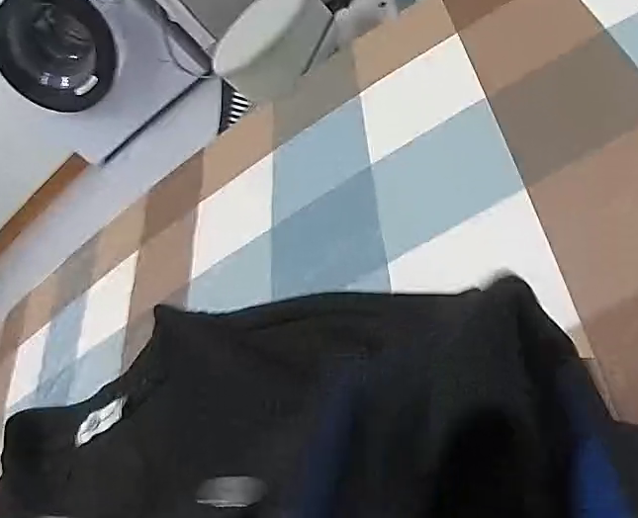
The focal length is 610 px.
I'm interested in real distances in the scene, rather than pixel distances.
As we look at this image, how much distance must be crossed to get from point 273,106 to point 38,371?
0.986ft

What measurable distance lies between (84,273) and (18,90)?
1937 millimetres

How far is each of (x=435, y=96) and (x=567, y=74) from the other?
0.08 m

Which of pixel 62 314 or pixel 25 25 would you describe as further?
pixel 25 25

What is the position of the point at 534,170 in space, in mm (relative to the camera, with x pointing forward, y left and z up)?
(244, -91, 38)

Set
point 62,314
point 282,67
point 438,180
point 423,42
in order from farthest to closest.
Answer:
point 282,67
point 62,314
point 423,42
point 438,180

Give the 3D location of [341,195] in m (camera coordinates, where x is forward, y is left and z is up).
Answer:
(0.328, -0.012, 0.034)

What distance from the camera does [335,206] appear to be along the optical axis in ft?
1.07

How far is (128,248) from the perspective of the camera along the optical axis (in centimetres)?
47.5

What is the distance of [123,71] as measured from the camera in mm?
2099

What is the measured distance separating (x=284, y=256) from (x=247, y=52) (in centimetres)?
118.6

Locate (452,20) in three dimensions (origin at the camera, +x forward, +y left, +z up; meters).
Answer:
(0.352, -0.079, 0.150)

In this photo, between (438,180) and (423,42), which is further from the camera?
(423,42)

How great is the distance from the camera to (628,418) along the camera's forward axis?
0.543 ft

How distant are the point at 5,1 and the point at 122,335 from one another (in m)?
1.95

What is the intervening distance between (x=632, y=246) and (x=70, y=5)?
2.08 m

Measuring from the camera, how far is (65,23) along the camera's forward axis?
1980mm

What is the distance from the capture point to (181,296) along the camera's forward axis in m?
0.38

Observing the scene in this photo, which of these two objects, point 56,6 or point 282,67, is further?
point 56,6

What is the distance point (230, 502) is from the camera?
8.8 cm

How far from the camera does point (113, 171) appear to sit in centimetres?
232.1

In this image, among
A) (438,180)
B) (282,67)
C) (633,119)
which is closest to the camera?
(633,119)

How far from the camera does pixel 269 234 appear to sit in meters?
0.35
